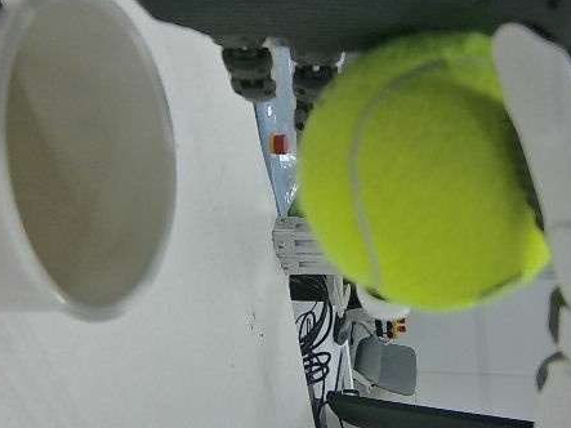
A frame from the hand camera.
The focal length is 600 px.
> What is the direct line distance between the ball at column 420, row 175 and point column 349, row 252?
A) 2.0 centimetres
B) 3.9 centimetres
A) 2.0 centimetres
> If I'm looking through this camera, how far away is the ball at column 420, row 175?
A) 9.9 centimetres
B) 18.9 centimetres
A) 9.9 centimetres
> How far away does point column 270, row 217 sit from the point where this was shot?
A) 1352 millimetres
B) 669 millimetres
B) 669 millimetres
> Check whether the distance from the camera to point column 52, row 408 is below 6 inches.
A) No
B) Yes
A) No
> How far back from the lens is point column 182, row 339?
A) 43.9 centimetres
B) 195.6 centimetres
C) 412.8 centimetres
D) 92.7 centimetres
A) 43.9 centimetres
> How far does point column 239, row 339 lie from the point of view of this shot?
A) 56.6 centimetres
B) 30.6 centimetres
A) 56.6 centimetres
